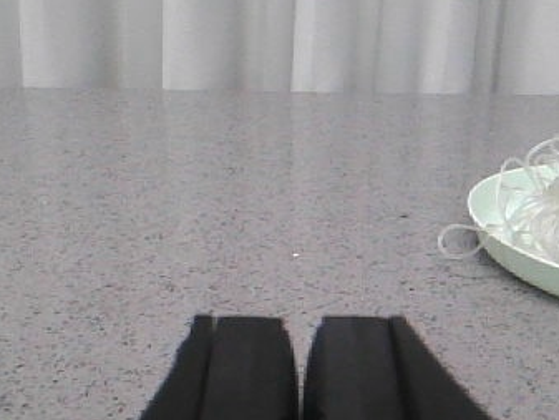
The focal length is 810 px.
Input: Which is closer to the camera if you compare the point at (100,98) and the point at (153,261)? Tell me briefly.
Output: Looks like the point at (153,261).
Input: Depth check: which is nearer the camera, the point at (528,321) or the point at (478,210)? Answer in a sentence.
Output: The closer one is the point at (528,321).
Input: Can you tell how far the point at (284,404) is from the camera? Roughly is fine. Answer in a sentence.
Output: The camera is 9 centimetres from the point at (284,404).
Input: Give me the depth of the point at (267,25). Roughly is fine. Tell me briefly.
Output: Approximately 79 centimetres.
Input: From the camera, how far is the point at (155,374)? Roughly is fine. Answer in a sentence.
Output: The depth is 32 centimetres.
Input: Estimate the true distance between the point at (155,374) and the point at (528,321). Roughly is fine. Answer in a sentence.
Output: It comes to 16 centimetres.
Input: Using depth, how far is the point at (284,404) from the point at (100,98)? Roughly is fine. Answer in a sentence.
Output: I'd say 70 centimetres.
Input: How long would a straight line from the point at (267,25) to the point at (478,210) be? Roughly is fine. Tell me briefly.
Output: Roughly 41 centimetres.
